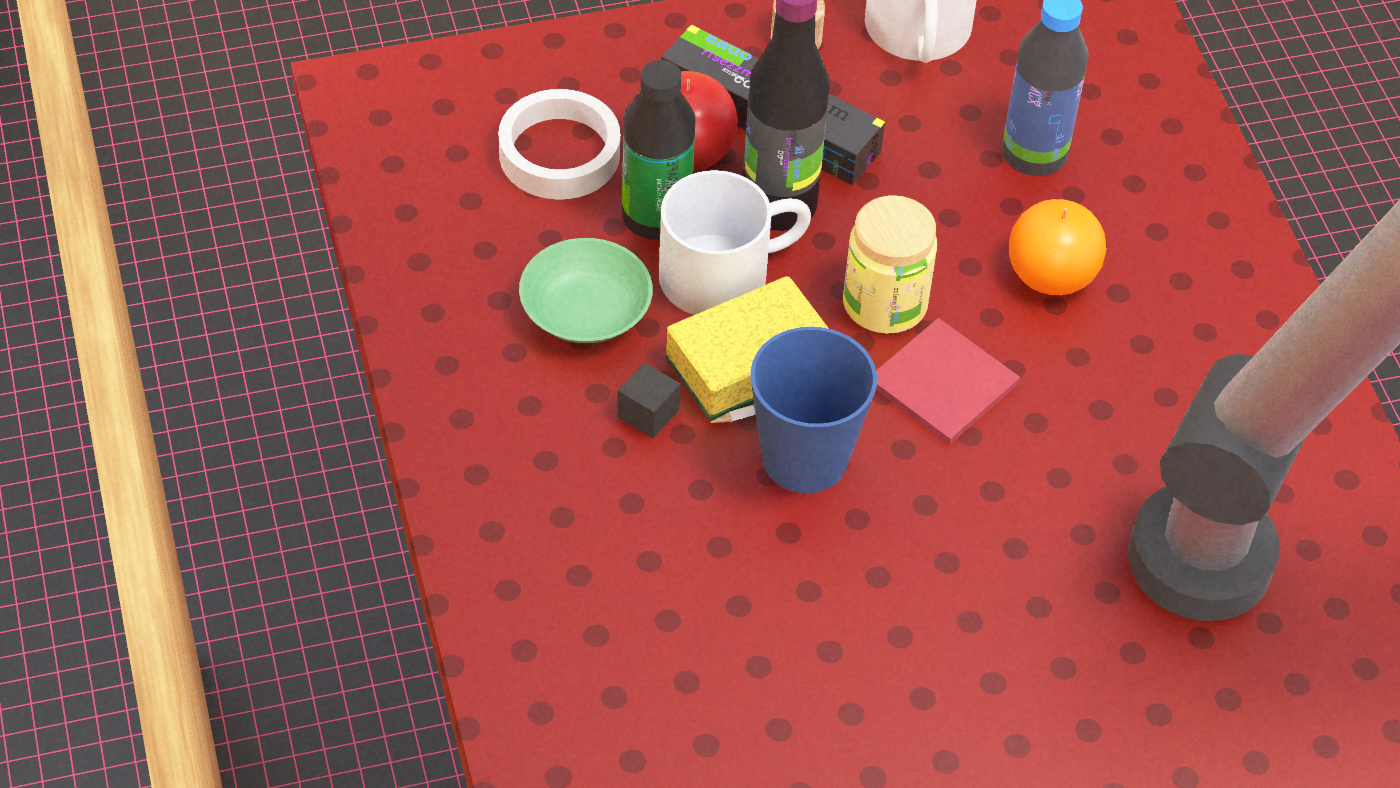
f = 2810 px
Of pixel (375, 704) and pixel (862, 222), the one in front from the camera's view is pixel (862, 222).
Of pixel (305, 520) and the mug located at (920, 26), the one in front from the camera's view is the mug located at (920, 26).
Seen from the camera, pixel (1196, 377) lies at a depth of 2.12 m.
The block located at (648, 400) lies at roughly 2.05 m from the camera.
